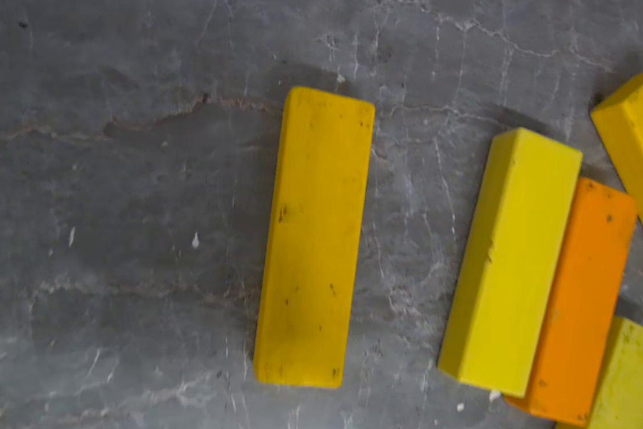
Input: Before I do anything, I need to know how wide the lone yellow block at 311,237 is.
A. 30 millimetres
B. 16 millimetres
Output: A
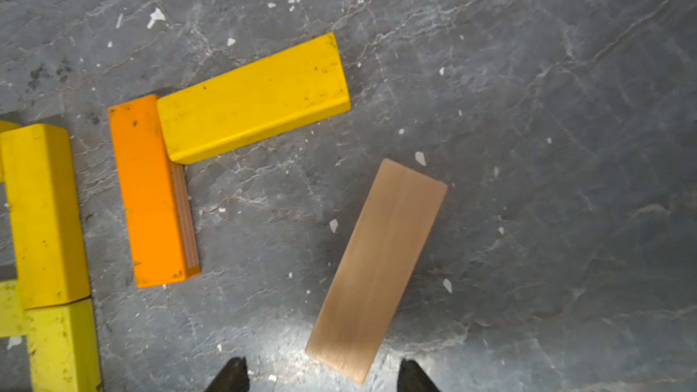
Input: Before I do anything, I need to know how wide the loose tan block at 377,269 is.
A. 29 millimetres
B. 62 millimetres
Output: A
